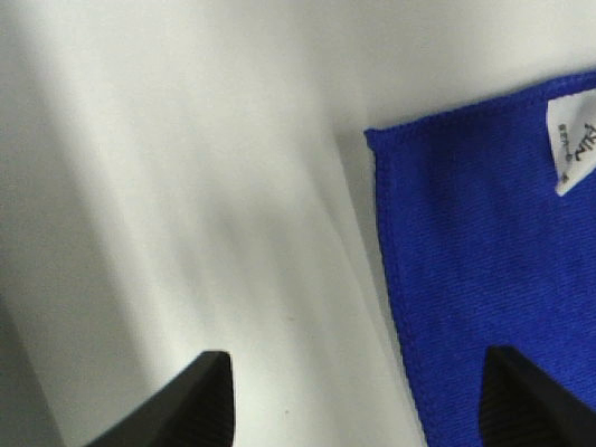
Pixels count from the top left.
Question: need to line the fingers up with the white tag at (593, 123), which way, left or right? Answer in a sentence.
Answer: The lateral correction needed for the white tag at (593, 123) is to the right.

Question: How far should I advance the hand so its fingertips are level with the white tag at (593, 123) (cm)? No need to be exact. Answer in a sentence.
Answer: The fingertips would come level with the white tag at (593, 123) after a forward move of 6 cm.

